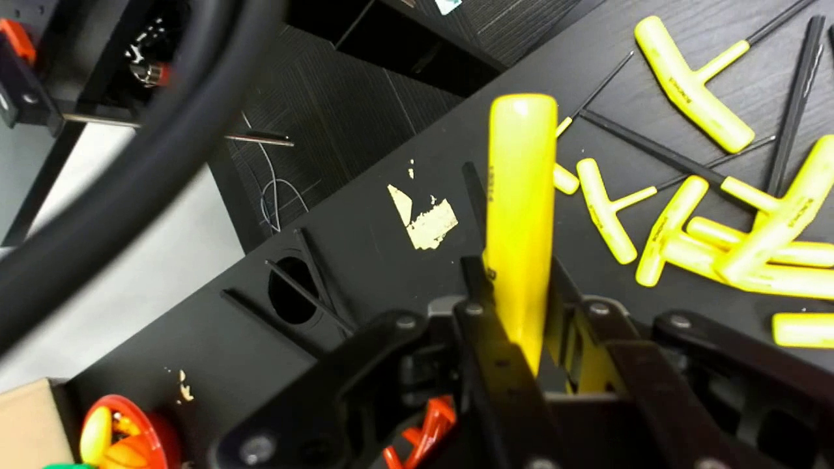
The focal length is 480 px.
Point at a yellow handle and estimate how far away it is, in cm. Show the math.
Location: (522, 116)
Opposite edges: (486, 231), (551, 234)
Size in pixels = √((551 - 486)² + (234 - 231)²) = 65 px
True size ≈ 2.0 cm
Distance from the camera = focal length · true size / size in pixels = 480 · 2.0 / 65 = 14.8 cm
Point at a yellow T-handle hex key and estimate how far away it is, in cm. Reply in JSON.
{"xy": [681, 82], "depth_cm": 31.1}
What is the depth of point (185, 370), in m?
0.61
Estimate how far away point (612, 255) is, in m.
0.35
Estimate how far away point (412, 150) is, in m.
0.43
